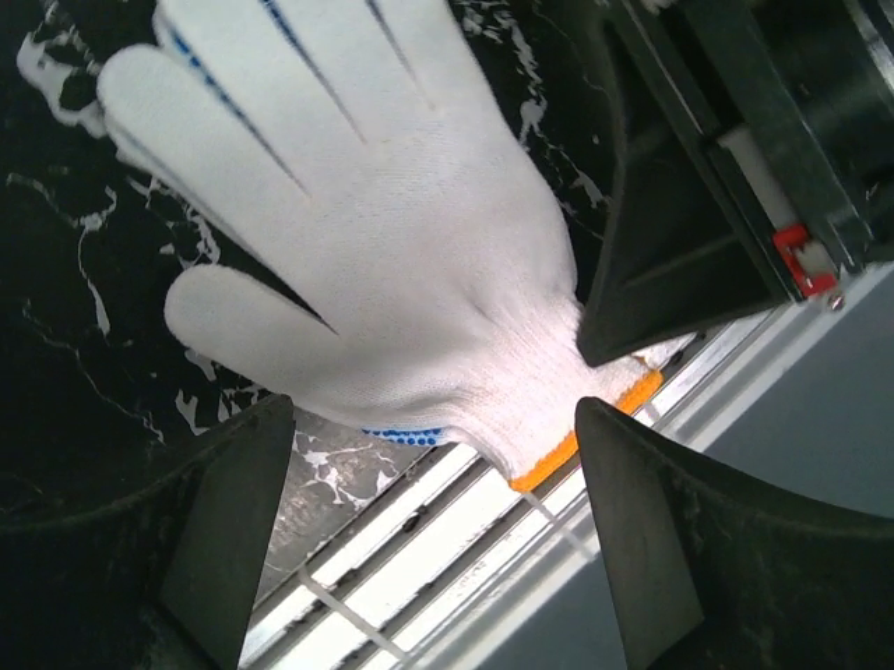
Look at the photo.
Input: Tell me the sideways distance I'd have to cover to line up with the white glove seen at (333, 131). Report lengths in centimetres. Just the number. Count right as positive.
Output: -3.8
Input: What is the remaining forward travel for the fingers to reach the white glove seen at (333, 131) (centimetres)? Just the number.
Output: 10.3
